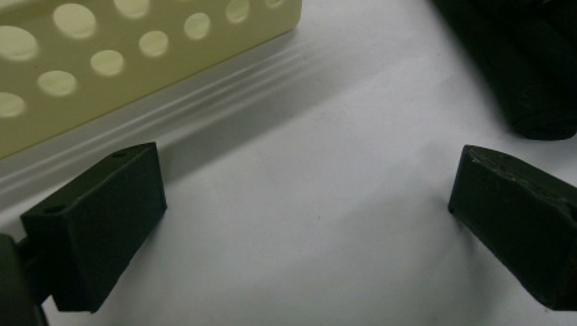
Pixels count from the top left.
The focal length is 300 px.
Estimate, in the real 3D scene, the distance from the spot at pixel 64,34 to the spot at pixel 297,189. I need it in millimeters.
78 mm or so.
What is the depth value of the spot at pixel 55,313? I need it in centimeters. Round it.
Close to 7 cm.
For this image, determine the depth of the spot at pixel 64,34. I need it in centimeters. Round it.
8 cm, roughly.
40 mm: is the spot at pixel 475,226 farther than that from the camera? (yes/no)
yes
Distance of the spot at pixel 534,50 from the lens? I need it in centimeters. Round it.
The spot at pixel 534,50 sits about 11 cm away.
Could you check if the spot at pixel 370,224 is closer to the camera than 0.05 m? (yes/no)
no
